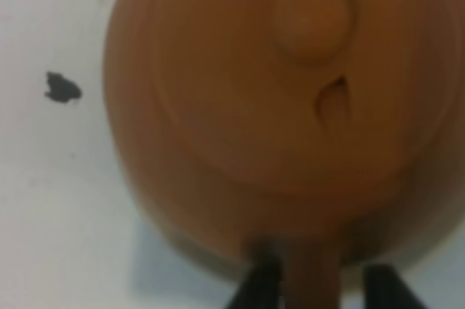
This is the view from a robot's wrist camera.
how far to the knobbed lid from the fingertips
(A) 0.040 m (B) 0.234 m (C) 0.072 m (D) 0.130 m
Answer:
A
